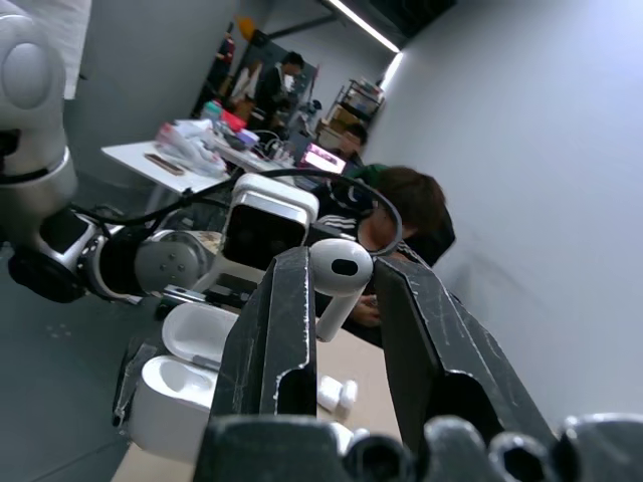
At which pixel can you see an earbud, and how far away, in centimetres?
(338, 275), 10 cm

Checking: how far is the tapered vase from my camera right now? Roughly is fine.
Tapered vase not found.

Point (33, 221) is less than 70 cm from camera, true? (yes/no)
Yes.

